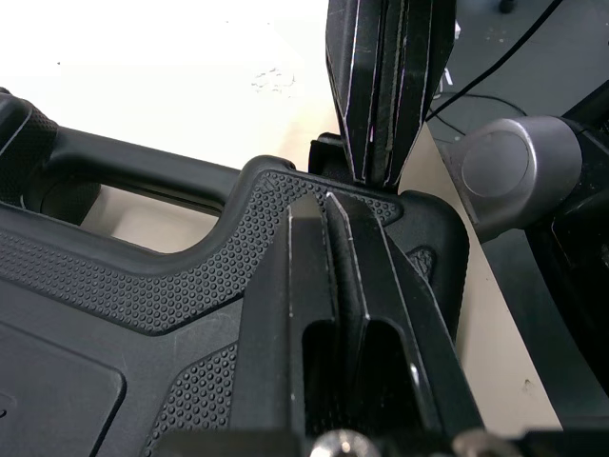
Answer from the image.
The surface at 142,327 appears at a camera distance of 0.093 m.
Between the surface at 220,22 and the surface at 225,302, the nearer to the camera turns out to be the surface at 225,302.
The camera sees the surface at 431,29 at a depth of 0.098 m.
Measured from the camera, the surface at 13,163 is 0.132 m away.
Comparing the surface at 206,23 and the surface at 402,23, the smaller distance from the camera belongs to the surface at 402,23.
